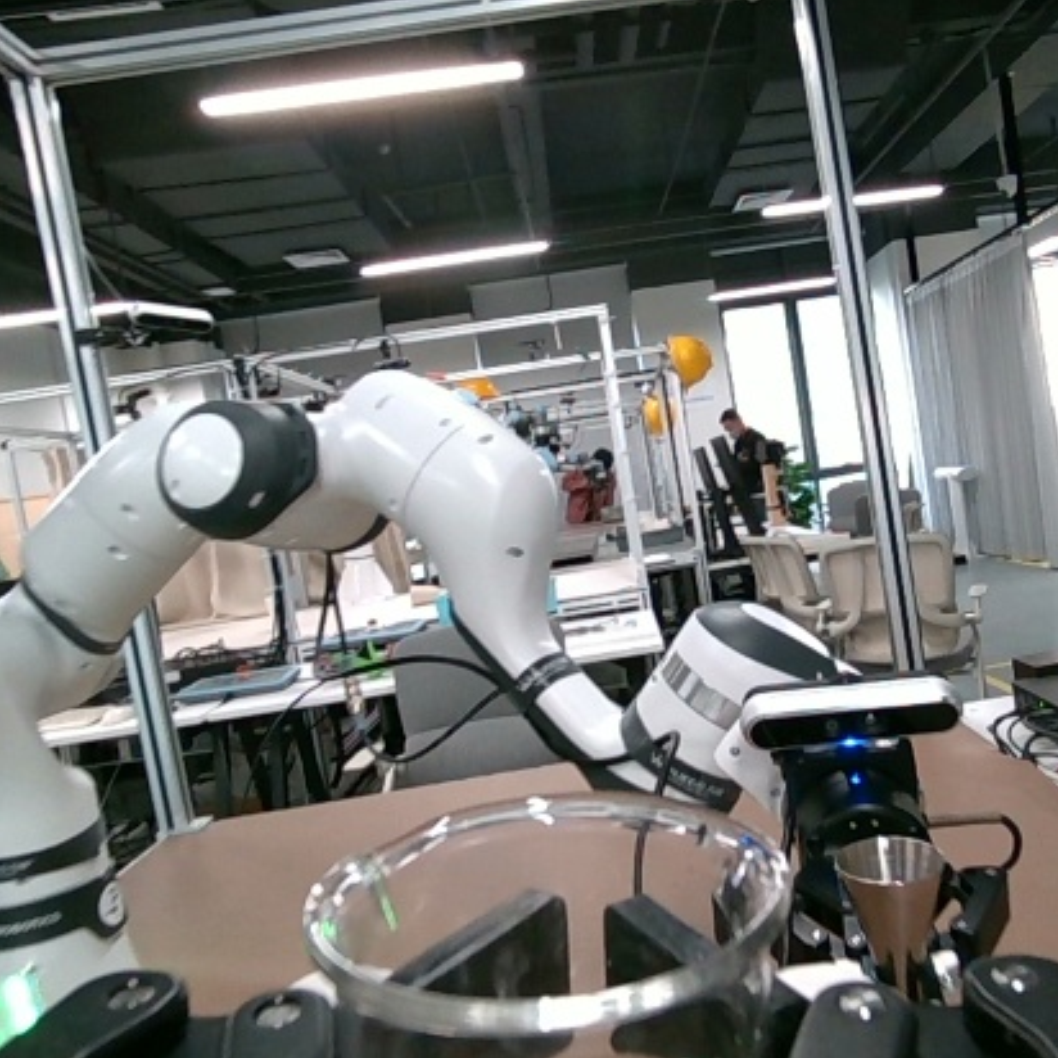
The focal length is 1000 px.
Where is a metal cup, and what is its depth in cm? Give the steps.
Position in the image: (892, 884)
Endpoints: (861, 924), (941, 890)
Size in the image = sqrt((941 - 861)^2 + (924 - 890)^2) = 87 px
Physical size ≈ 4.1 cm
Depth = focal length * physical size / size in the image = 1000 * 4.1 / 87 = 47.1 cm
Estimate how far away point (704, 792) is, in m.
0.649
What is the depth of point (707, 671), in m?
0.643
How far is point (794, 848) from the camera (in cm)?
56.8
